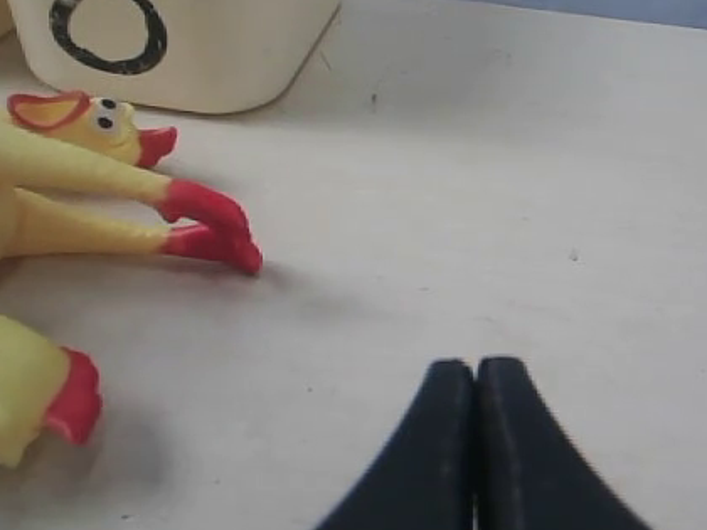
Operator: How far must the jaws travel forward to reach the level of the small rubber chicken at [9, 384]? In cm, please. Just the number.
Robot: 13.9
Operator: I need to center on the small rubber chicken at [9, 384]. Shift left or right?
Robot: left
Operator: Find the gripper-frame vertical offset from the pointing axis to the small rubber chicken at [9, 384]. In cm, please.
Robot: down by 8.3
